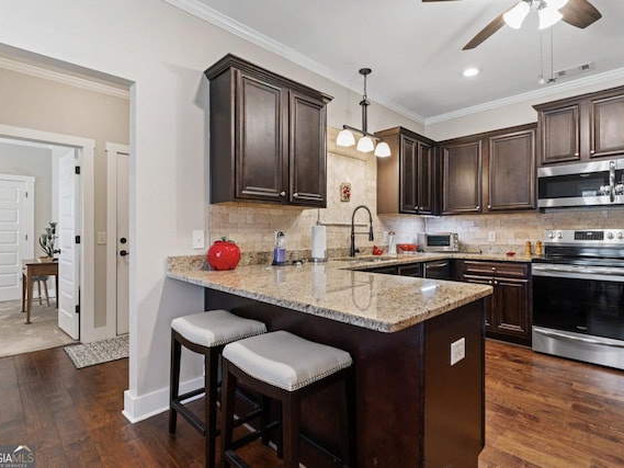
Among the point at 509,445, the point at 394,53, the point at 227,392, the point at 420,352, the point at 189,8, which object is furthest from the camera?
the point at 394,53

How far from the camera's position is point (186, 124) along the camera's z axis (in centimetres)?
243

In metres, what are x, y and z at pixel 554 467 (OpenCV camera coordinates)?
(1.20, 1.15, 1.69)

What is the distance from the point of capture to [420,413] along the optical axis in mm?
1230

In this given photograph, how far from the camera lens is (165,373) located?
7.62ft

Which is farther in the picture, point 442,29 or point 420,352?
point 442,29

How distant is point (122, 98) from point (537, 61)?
14.2 ft

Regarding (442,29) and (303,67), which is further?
(303,67)

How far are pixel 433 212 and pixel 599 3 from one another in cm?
247

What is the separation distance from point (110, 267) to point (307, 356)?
3.36 m

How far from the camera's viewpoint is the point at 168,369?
2.34 metres

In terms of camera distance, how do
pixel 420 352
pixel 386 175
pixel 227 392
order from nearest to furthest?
pixel 420 352
pixel 227 392
pixel 386 175

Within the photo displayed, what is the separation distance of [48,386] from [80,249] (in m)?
1.58

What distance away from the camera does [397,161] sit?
12.9 feet

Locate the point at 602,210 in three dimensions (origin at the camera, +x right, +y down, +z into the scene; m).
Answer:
(2.96, -0.23, 3.48)

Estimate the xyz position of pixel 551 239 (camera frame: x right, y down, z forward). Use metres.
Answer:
(2.61, 0.06, 3.74)

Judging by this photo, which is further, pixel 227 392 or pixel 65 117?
pixel 65 117

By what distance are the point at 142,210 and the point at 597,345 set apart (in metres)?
3.79

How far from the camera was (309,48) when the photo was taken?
310 cm

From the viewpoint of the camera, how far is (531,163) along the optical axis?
3.71 meters

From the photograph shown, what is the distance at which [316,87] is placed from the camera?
3.43 metres

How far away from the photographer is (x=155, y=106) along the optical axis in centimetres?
228

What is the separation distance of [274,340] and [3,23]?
209cm
